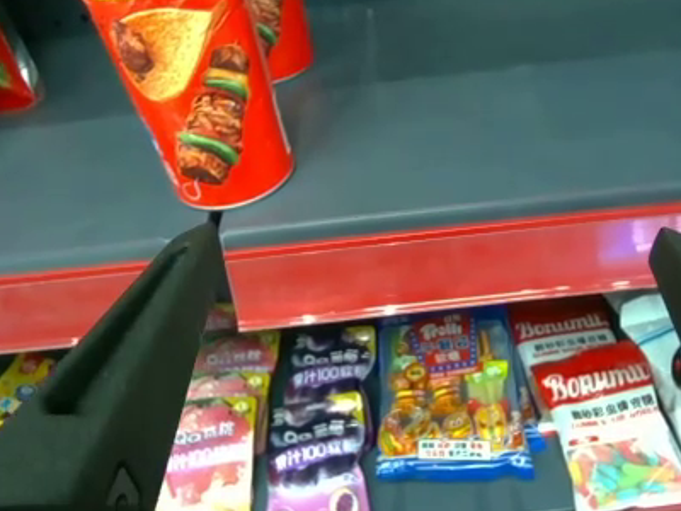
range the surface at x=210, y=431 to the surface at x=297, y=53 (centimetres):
41.2
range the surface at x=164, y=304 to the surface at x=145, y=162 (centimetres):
24.2
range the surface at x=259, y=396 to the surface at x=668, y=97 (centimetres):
50.4
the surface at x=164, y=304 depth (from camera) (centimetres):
10.0
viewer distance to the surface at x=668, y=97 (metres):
0.299
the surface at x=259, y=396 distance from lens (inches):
25.1
